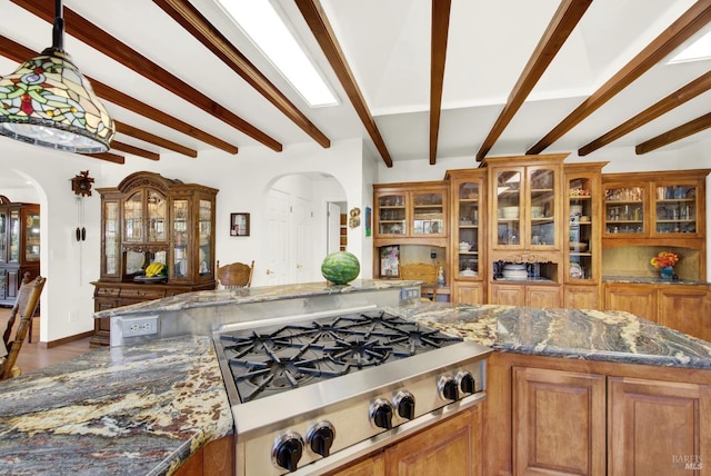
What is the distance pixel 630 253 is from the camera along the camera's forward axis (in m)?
3.99

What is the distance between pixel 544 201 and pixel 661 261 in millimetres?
1679

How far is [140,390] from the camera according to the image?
2.85ft

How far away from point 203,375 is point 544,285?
367cm

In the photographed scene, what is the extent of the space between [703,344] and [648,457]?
53 cm

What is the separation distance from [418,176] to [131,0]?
12.1ft

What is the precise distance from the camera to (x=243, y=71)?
2.07 metres

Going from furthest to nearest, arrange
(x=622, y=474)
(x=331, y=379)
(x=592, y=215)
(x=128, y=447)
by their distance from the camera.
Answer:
(x=592, y=215), (x=622, y=474), (x=331, y=379), (x=128, y=447)

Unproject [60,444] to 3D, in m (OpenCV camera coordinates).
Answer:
(-0.59, 0.41, 0.63)

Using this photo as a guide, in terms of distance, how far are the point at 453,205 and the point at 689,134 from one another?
2370mm

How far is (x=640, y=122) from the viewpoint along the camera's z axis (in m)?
2.99

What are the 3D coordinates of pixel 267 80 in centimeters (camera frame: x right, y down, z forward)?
(-65, -115, 229)

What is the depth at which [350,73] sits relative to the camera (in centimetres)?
217

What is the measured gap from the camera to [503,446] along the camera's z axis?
4.34 ft

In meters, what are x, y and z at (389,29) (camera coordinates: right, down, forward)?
(0.21, -1.28, 1.92)

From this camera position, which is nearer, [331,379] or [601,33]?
[331,379]

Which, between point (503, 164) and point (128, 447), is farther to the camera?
point (503, 164)

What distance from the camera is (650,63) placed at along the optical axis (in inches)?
77.7

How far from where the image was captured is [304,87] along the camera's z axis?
7.93 feet

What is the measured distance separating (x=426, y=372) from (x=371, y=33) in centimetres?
195

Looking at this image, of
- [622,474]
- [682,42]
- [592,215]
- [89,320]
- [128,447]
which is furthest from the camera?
[89,320]

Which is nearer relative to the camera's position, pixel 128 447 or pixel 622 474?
pixel 128 447

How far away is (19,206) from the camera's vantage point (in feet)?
19.5
